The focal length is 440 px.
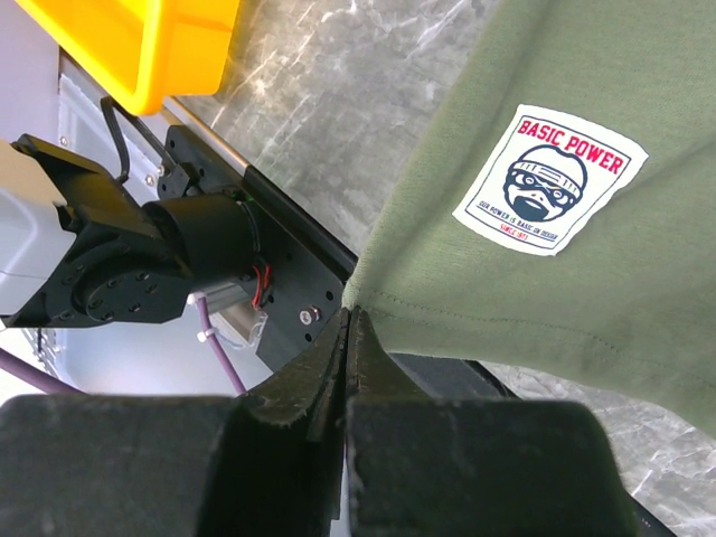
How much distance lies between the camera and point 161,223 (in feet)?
0.850

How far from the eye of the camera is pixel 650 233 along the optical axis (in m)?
0.163

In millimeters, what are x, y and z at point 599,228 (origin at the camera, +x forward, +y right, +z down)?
(172, 91, -15)

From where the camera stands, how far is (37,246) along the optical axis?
0.564 ft

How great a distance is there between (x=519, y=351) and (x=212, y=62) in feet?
0.837

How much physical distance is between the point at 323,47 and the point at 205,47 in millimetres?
80

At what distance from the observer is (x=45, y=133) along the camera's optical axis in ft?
1.522

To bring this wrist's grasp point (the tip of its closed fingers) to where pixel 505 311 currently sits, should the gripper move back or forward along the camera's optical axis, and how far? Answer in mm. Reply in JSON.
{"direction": "forward", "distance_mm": 49}

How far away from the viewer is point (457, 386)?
24.6 centimetres

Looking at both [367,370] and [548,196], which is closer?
[367,370]

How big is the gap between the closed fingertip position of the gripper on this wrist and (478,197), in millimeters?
78

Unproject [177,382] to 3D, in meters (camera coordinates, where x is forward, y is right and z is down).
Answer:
(0.455, -0.197, 0.121)

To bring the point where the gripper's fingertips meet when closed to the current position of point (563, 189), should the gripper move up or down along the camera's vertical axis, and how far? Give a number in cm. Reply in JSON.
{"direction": "up", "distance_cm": 4.9}

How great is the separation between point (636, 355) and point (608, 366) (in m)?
0.012

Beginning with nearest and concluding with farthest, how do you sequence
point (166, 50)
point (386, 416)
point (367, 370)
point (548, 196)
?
point (386, 416)
point (367, 370)
point (548, 196)
point (166, 50)

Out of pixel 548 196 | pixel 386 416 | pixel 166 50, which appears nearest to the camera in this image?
pixel 386 416

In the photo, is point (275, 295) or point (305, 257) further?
point (275, 295)

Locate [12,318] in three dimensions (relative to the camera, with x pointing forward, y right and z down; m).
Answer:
(0.186, -0.152, 0.022)

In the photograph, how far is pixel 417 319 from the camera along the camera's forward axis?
7.73 inches

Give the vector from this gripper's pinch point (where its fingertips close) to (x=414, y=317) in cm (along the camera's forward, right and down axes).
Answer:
(4.6, 2.6, 0.4)

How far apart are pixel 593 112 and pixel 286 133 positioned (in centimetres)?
18.1

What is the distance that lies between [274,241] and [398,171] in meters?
0.103

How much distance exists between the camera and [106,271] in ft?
0.665

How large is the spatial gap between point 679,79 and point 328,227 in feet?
0.621

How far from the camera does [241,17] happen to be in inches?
11.00

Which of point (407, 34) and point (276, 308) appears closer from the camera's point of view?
point (407, 34)

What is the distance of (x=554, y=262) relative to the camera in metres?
0.184
